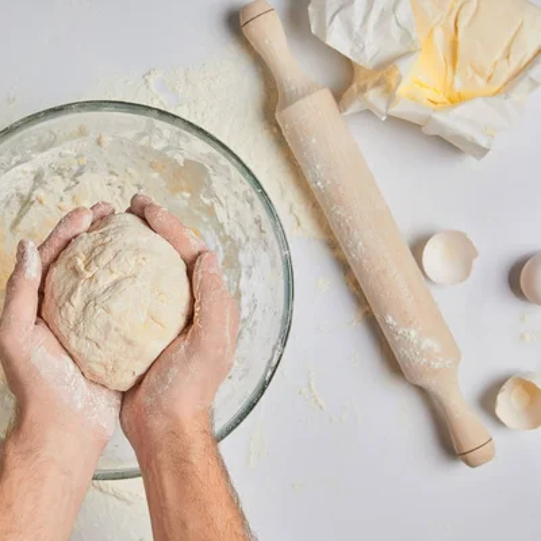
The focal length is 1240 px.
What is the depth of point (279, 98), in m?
0.942
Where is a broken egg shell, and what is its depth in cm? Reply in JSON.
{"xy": [449, 257], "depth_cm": 96.1}
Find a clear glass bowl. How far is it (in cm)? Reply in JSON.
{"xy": [162, 177], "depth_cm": 92.6}
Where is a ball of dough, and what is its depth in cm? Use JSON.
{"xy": [116, 299], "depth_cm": 81.7}
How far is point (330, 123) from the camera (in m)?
0.923
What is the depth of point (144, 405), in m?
0.827
